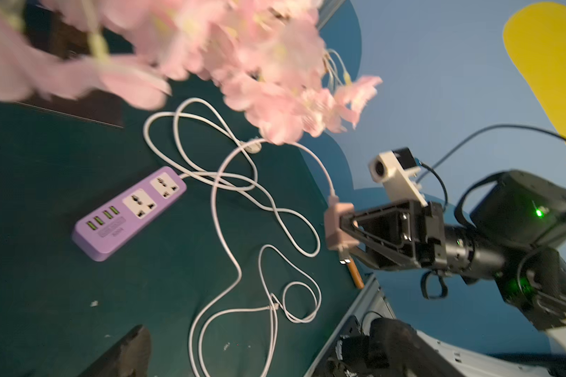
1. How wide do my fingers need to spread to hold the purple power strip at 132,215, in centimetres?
The purple power strip at 132,215: about 5.1 centimetres.
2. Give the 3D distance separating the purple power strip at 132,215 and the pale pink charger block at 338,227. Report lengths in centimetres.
About 26.4 centimetres, straight-line.
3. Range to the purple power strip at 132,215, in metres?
Its depth is about 0.313 metres.
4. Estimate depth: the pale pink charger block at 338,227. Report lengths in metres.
I'd say 0.268 metres.
